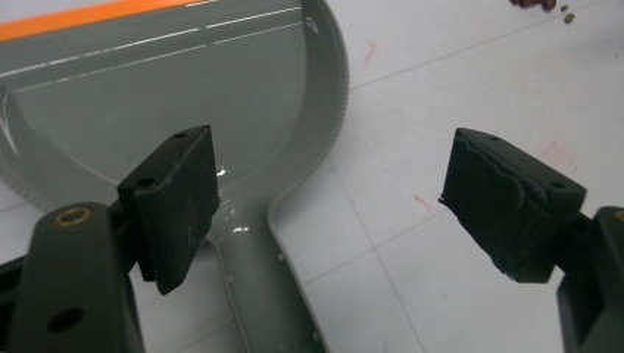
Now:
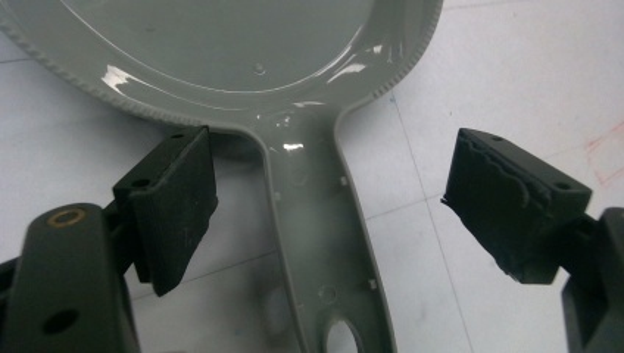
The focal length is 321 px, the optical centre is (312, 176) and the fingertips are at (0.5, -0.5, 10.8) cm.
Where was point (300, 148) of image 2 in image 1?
[249, 232]
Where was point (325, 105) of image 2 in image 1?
[265, 192]
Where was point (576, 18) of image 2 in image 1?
[490, 64]
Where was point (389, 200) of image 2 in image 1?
[340, 255]
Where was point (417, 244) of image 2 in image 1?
[371, 289]
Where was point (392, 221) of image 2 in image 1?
[345, 272]
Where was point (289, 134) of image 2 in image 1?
[236, 223]
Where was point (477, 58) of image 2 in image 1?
[404, 117]
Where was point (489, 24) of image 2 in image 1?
[410, 86]
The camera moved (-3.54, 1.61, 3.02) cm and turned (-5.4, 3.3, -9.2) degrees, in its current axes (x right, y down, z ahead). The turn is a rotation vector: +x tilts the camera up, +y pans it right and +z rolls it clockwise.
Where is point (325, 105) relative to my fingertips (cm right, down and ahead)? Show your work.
Match in image 1: (265, 192)
Lens distortion: small
Corrected for the turn = (265, 192) rotated by (5.4, -3.3, 9.2) degrees = (246, 153)
Shift in x = 246 − 325 = -79 px
Pixels from centre = 246 − 312 = -66 px
Depth = (focal length × move right − pixels from centre × move ahead) ÷ shift = (321 × (-3.54) − (-66) × 3.02) ÷ (-79) = (-1136.34 − (-199.32)) ÷ (-79) = -937.02 ÷ (-79) = 11.9 cm
Right of the camera = (x − centre x) × depth ÷ focal length = (325 − 312) × 11.9 ÷ 321 = 0.5 cm
Down from the camera = (y − centre y) × depth ÷ focal length = (105 − 176) × 11.9 ÷ 321 = -2.6 cm
From the fingertips = (right, down, depth) − fingertips = (0.5, -2.6, 11.9) − (0.5, -0.5, 10.8) = (0.0, -2.1, 1.1) cm
Between the fingers? no
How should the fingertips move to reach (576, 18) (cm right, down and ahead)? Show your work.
Match in image 1: (490, 64)
Lens distortion: small
Corrected for the turn = (490, 64) rotated by (5.4, -3.3, 9.2) degrees = (490, 62)
Shift in x = 490 − 576 = -86 px
Pixels from centre = 490 − 312 = 178 px
Depth = (focal length × move right − pixels from centre × move ahead) ÷ shift = (321 × (-3.54) − 178 × 3.02) ÷ (-86) = (-1136.34 − 537.56) ÷ (-86) = -1673.9 ÷ (-86) = 19.5 cm
Right of the camera ≈ 16.2 cm
Down from the camera ≈ -9.7 cm
From the fingertips = (right, down, depth) − fingertips = (16.2, -9.7, 19.5) − (0.5, -0.5, 10.8) = (15.7, -9.2, 8.7) cm
Between the fingers? no
